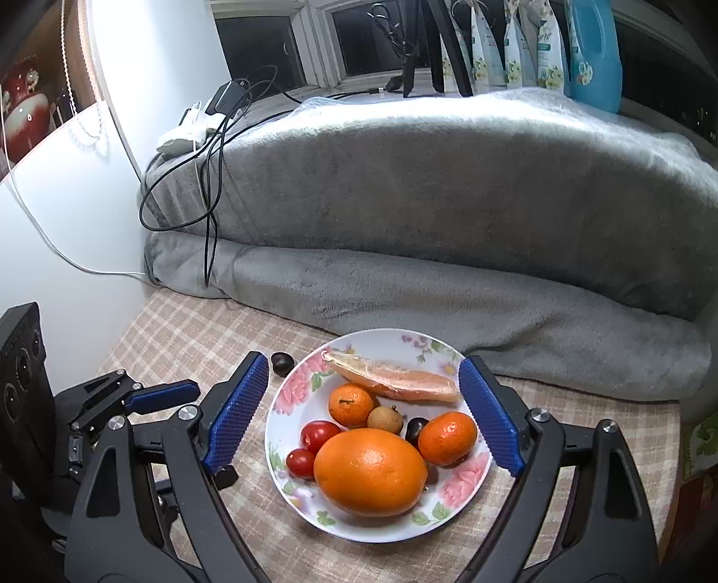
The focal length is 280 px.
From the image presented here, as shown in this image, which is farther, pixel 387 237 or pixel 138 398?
pixel 387 237

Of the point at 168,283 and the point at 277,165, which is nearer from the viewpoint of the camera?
the point at 277,165

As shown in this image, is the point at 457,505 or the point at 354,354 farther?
the point at 354,354

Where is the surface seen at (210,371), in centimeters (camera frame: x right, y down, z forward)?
(-18.3, 10.7, 28.7)

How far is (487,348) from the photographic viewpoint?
21.6 centimetres

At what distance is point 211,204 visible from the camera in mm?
322

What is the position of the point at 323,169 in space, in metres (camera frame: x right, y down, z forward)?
(-0.032, -0.098, 0.220)

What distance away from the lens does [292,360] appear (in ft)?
0.890

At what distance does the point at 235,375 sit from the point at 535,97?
0.283m

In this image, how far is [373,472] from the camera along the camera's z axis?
133 mm

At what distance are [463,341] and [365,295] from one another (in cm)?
9.9

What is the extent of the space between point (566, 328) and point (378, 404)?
0.564ft

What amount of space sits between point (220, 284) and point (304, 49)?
2.936 feet

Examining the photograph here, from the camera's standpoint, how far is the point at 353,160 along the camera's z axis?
20.3 centimetres

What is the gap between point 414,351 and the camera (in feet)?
0.764

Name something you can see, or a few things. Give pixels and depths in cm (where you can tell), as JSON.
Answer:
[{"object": "peeled pomelo wedge", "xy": [400, 384], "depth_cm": 20.0}, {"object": "rolled grey blanket", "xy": [449, 180], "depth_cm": 18.1}, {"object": "dark grape", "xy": [416, 428]}, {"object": "floral plate", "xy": [287, 395], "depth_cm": 22.0}, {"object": "small brown longan-like fruit", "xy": [385, 419], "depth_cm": 18.7}]

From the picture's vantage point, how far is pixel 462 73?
0.709 feet

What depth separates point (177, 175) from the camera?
1.030 feet
